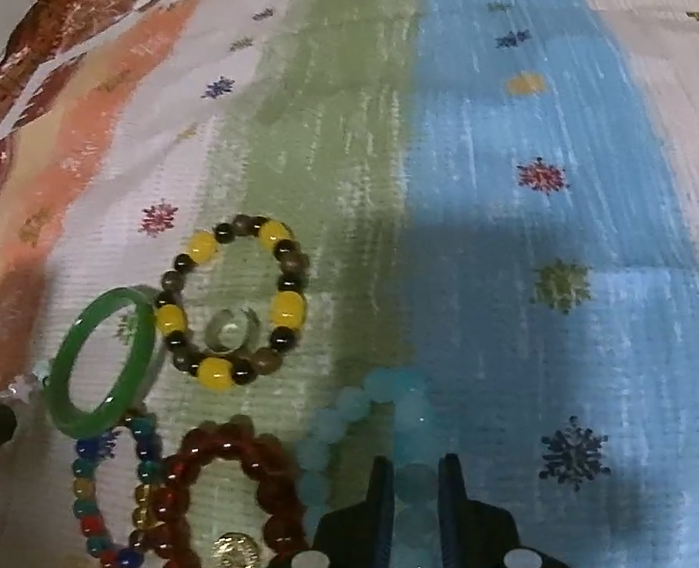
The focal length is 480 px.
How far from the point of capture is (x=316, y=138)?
236 mm

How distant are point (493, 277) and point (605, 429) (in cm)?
6.8

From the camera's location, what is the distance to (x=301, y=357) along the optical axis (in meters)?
0.172

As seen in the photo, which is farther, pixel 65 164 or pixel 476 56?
pixel 65 164

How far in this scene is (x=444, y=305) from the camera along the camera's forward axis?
16.7cm

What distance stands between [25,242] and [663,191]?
385mm

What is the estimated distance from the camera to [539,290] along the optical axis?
6.23 inches

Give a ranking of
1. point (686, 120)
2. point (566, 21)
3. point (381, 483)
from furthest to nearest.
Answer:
point (566, 21) > point (686, 120) > point (381, 483)

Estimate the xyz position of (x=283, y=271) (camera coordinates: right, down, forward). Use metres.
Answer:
(-0.027, -0.005, 0.190)

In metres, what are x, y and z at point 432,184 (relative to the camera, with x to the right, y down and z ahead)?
(0.034, -0.043, 0.198)

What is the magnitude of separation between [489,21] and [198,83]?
203mm

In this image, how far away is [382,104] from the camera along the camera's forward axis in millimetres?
237

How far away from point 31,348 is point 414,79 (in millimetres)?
261

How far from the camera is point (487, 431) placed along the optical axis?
0.457 ft

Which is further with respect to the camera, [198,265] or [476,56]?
[476,56]

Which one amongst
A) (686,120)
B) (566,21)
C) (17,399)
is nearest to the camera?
(686,120)

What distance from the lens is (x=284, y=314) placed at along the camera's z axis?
0.577 feet

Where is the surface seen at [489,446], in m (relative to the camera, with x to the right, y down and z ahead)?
(0.043, 0.050, 0.137)

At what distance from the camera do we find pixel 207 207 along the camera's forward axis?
233mm

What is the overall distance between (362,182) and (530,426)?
127mm

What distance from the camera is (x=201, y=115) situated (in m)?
0.284

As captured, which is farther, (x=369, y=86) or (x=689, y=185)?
(x=369, y=86)

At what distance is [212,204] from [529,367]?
0.170 m
